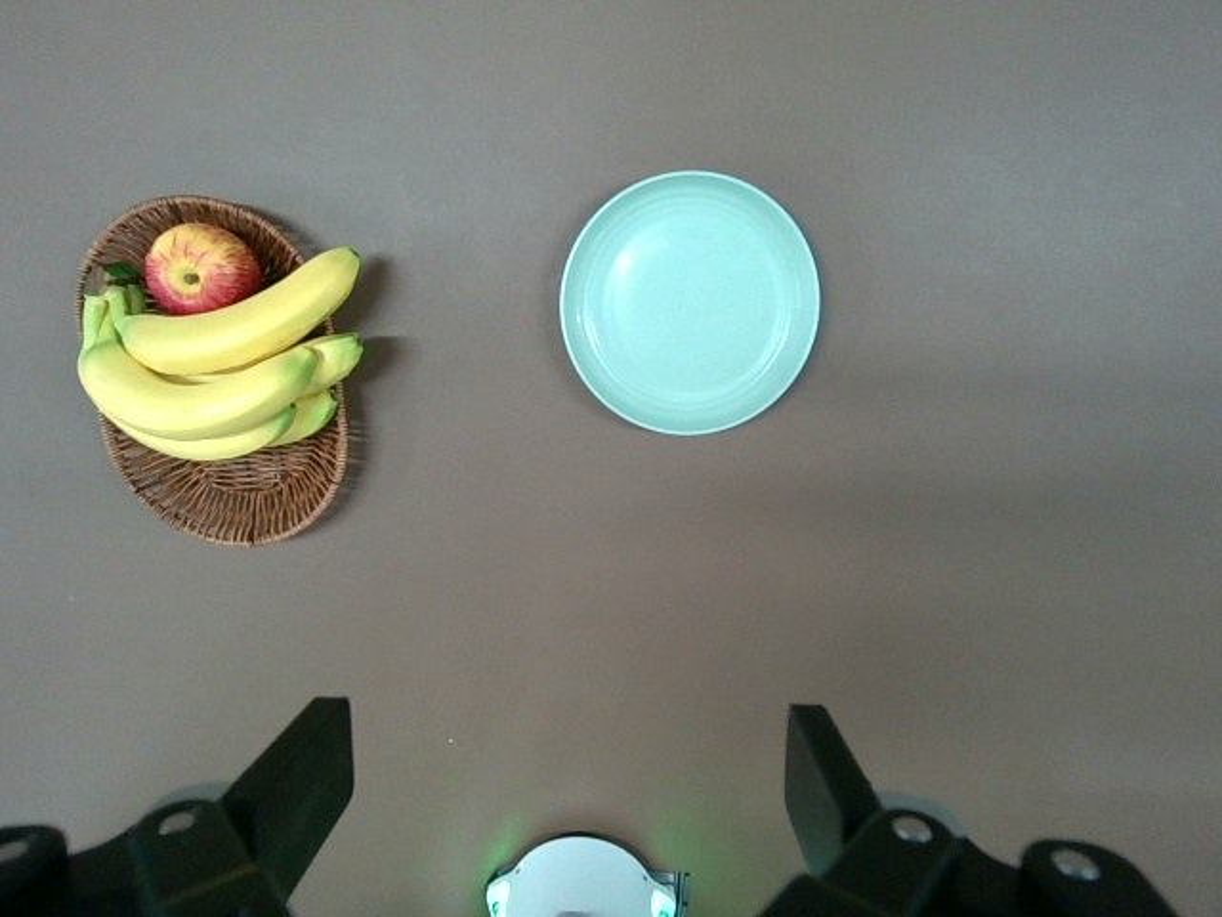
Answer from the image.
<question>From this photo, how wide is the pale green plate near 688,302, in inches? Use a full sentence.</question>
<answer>The physical width of the pale green plate near 688,302 comes out to 7.8 in.</answer>
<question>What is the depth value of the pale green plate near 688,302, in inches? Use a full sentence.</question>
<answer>From where the picture was taken, the pale green plate near 688,302 is about 23.1 in away.</answer>
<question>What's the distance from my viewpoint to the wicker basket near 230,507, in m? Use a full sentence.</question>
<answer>The estimated depth of the wicker basket near 230,507 from the camera is 0.633 m.</answer>
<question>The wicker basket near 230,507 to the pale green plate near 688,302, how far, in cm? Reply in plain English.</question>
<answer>Straight-line distance, the wicker basket near 230,507 to the pale green plate near 688,302: 42.5 cm.</answer>
